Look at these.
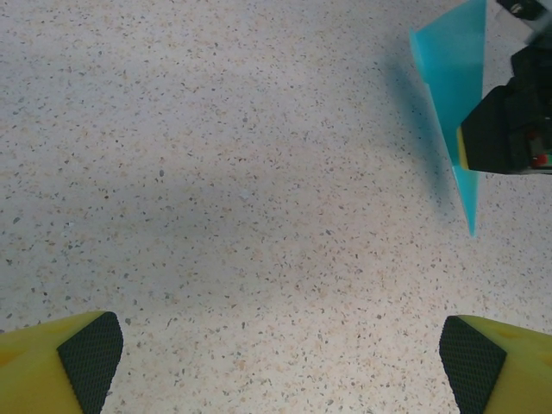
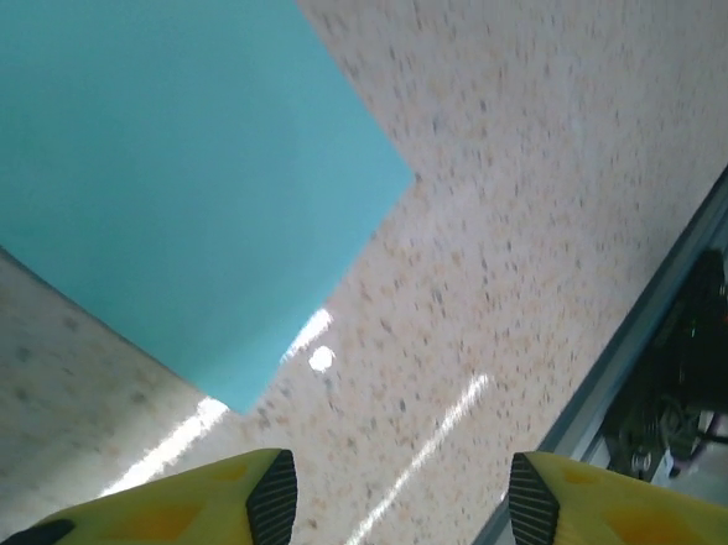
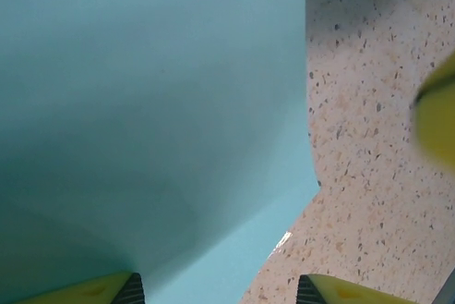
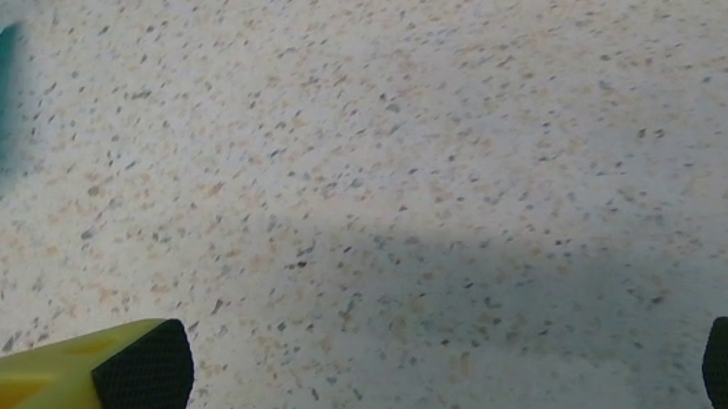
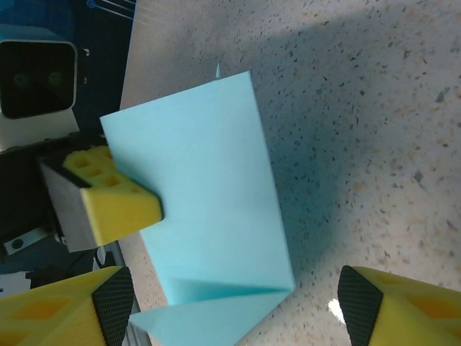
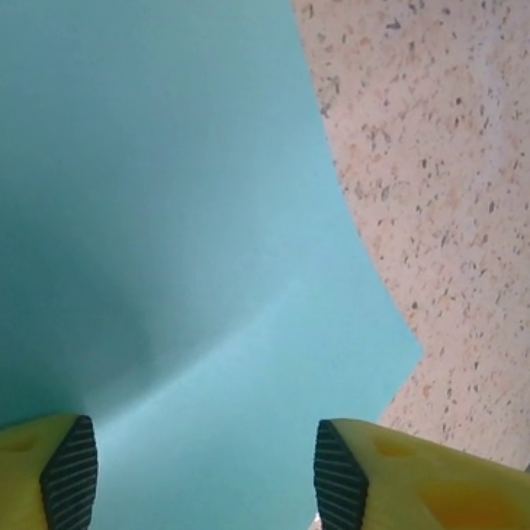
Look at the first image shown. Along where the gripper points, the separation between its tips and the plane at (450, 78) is twenty-five centimetres.
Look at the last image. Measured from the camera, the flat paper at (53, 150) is eight centimetres away.
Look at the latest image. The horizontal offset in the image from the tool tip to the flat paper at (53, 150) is two centimetres left.
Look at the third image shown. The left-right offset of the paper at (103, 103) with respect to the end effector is three centimetres left.
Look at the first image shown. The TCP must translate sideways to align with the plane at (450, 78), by fifteen centimetres right.
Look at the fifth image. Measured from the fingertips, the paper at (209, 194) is five centimetres away.
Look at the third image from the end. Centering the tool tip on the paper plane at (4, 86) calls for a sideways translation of eighteen centimetres left.
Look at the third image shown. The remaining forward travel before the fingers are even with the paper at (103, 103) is one centimetre.
